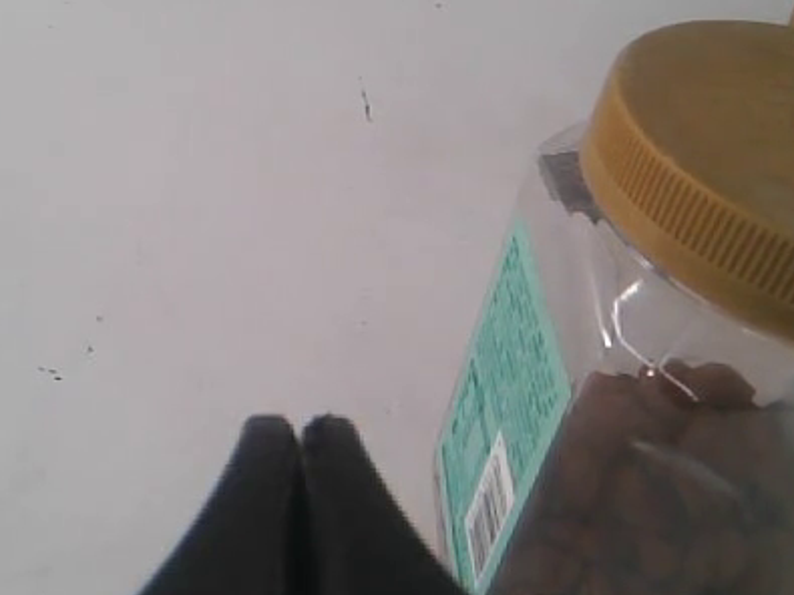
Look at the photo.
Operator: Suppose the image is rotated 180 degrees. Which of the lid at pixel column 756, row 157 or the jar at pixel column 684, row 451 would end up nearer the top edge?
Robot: the jar
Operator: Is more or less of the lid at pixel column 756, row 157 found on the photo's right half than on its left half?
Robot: more
